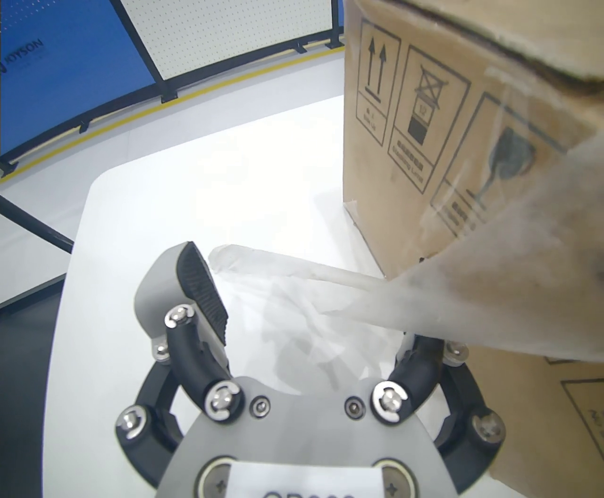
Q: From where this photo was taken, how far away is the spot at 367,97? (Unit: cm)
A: 12.2 cm.
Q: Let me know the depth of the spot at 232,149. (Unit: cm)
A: 31.0 cm.
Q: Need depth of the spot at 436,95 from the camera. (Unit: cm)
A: 7.9 cm.
